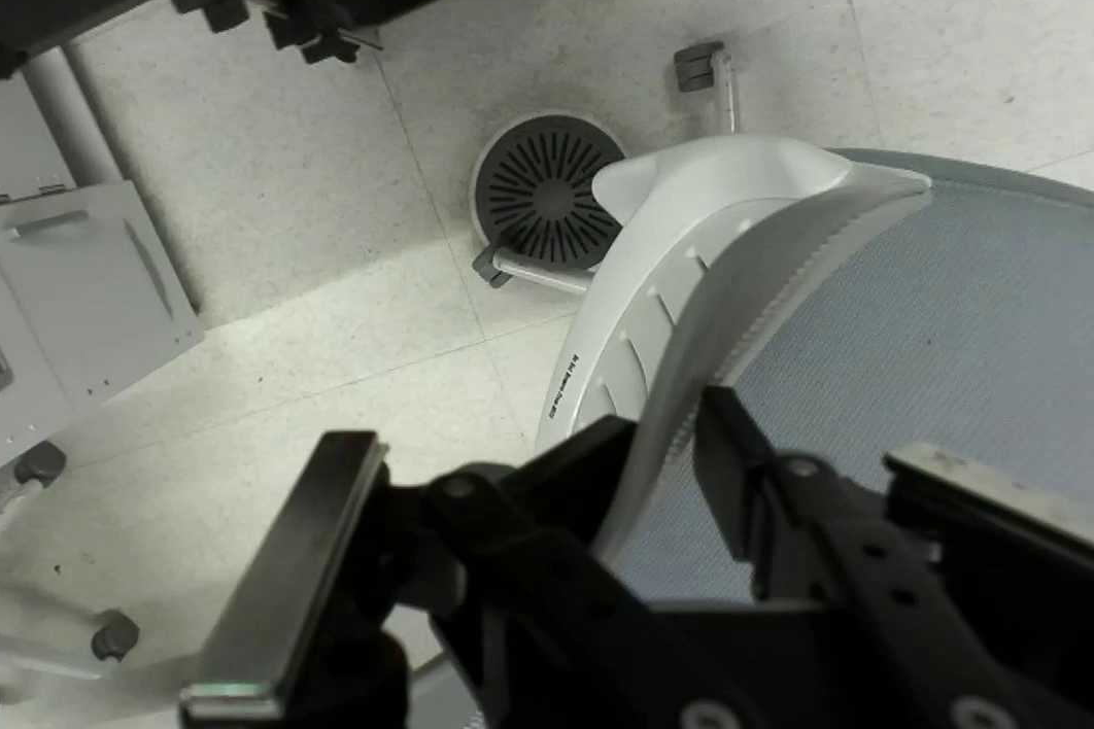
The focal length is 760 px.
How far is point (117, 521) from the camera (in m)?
1.36
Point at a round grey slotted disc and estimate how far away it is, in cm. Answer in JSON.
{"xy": [540, 212], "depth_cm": 109.6}
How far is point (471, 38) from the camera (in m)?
1.04
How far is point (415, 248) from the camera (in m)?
1.14
